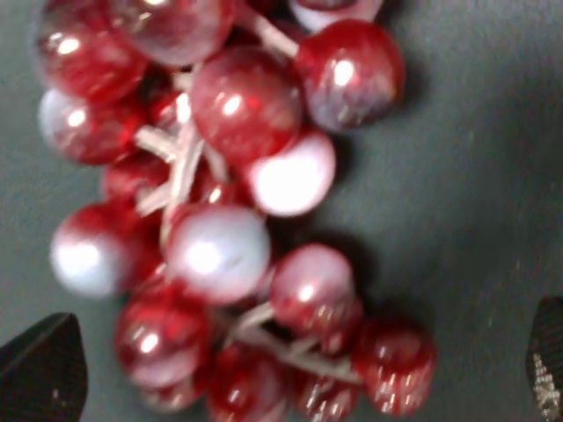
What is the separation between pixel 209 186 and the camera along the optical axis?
0.106 metres

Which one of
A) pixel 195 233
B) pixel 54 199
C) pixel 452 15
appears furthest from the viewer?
pixel 54 199

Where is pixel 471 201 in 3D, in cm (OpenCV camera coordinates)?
(4.8, -0.2, 13.4)

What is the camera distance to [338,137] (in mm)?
128

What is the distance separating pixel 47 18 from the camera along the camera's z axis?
0.084 m

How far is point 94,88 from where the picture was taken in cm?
8.8

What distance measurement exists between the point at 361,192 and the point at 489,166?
0.031m

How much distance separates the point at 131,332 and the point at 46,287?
2.46 inches

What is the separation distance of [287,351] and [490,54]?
8.1cm

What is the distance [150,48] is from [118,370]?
113 mm

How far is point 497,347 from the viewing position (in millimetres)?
149

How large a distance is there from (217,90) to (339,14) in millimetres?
25

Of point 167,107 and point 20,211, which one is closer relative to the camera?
point 167,107

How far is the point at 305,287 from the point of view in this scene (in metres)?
0.111

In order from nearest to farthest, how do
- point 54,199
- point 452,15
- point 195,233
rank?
point 195,233 → point 452,15 → point 54,199

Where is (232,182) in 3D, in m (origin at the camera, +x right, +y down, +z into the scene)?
(-0.010, -0.005, 0.106)

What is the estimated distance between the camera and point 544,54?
0.121m

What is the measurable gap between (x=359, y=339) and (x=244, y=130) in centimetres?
6.3

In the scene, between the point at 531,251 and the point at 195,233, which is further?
the point at 531,251

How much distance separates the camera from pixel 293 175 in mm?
96

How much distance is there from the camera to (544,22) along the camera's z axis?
11.9 cm

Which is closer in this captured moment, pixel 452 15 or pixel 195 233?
pixel 195 233

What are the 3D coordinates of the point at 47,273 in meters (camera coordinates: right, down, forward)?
(-0.064, 0.018, 0.148)
